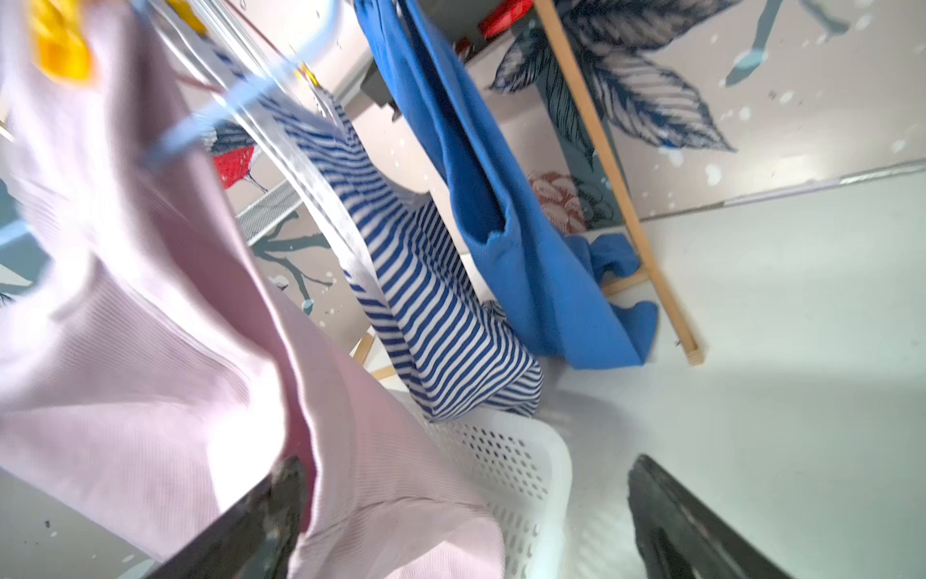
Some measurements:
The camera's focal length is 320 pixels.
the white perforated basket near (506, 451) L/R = Right
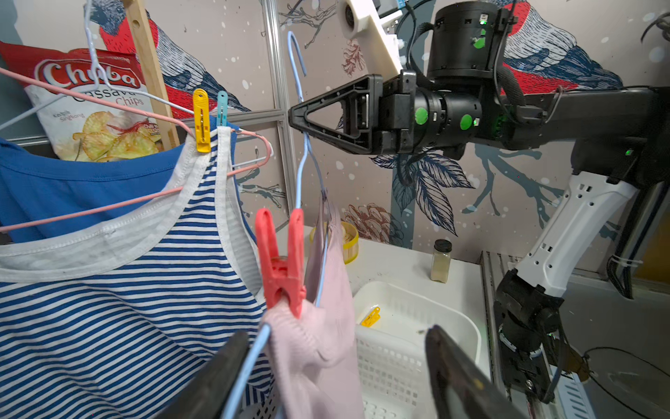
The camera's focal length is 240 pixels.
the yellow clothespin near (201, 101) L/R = Left
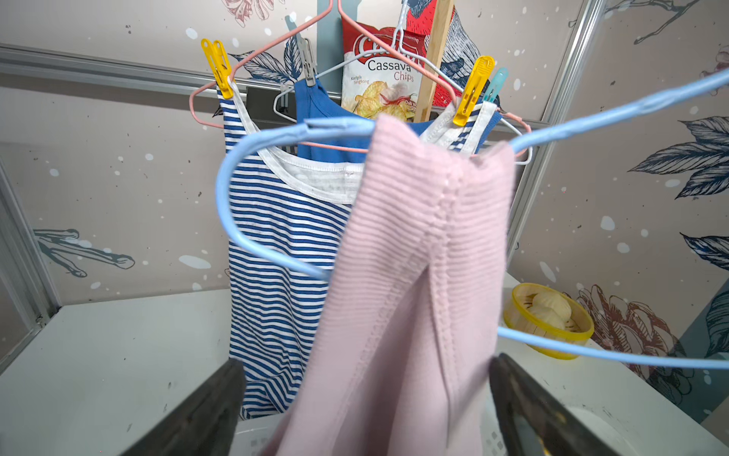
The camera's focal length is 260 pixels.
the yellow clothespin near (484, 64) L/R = Right
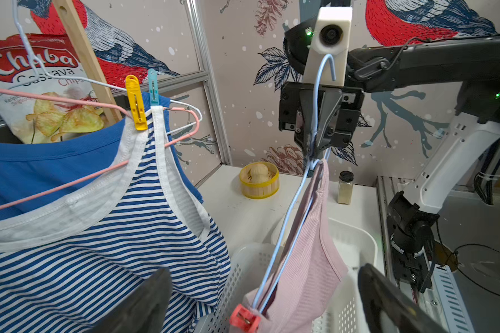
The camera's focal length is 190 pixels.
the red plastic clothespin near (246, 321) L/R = Left
